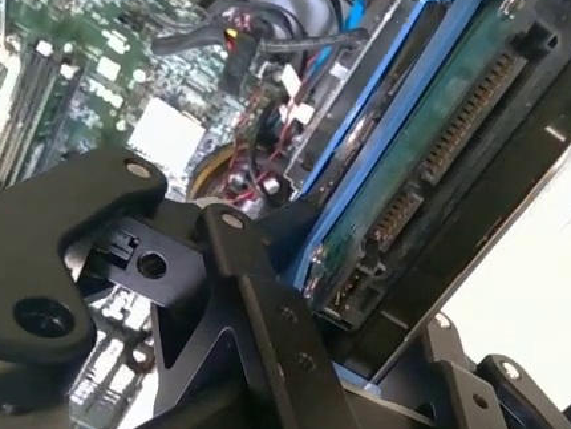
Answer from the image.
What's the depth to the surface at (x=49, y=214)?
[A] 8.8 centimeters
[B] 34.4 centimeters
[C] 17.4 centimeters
A
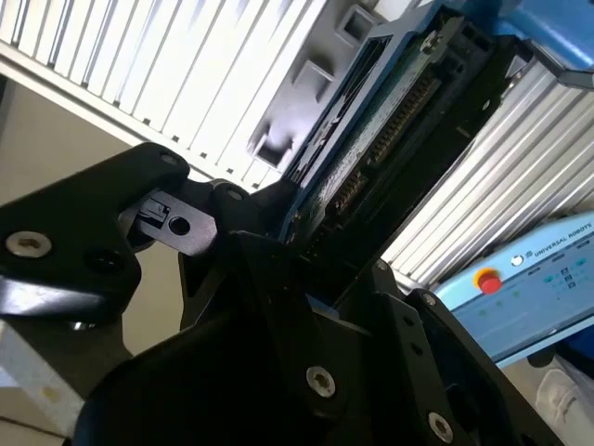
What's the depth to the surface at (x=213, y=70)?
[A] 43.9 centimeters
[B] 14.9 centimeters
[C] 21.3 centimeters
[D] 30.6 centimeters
A
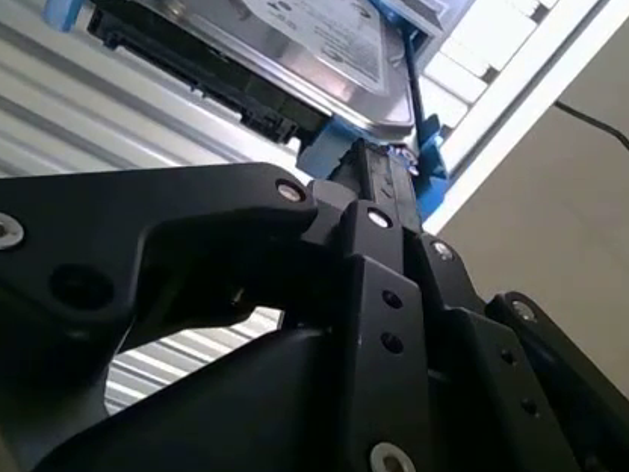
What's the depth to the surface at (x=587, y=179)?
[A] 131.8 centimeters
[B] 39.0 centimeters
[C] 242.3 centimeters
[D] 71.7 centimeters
A
